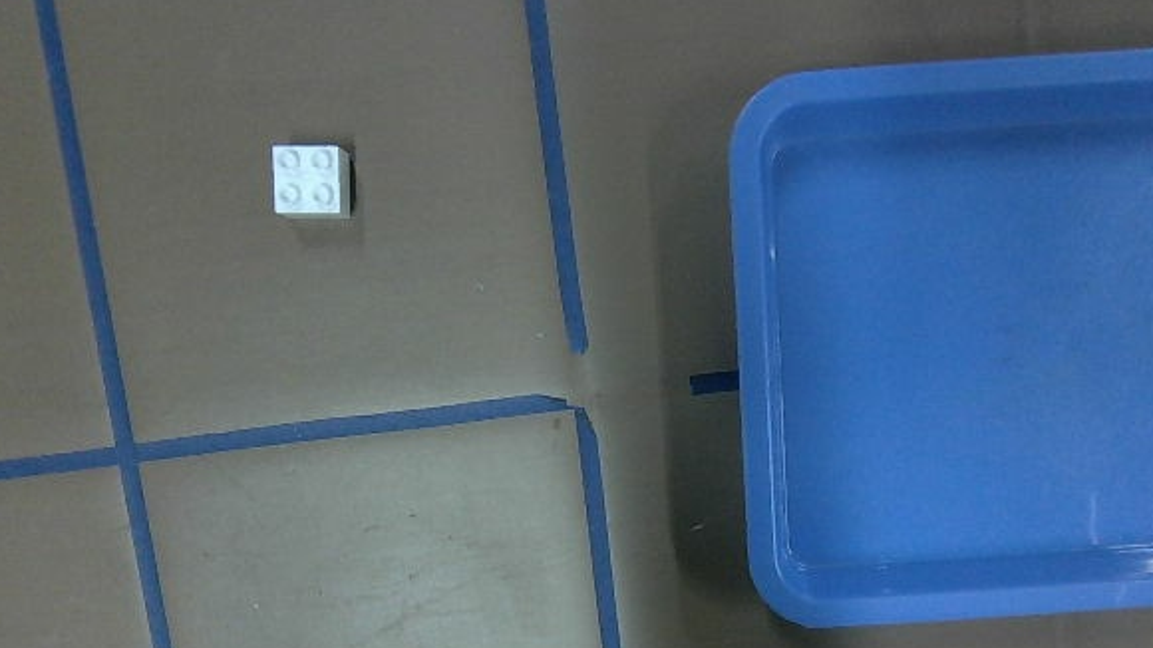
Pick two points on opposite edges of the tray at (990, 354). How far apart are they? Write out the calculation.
True span ≈ 26.7 cm
Opposite edges: (976, 62), (1004, 616)
Span in the image = √((1004 - 976)² + (616 - 62)²) = 555 px
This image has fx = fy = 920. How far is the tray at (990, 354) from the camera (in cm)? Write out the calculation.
Depth = focal length × true span / span in the image = 920 × 26.7 / 555 = 44.3 cm
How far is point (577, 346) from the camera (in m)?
0.475
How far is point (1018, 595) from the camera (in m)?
0.460
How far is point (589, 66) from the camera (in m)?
0.457
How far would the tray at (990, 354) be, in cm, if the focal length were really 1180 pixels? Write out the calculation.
Depth = focal length × true span / span in the image = 1180 × 26.7 / 555 = 56.8 cm
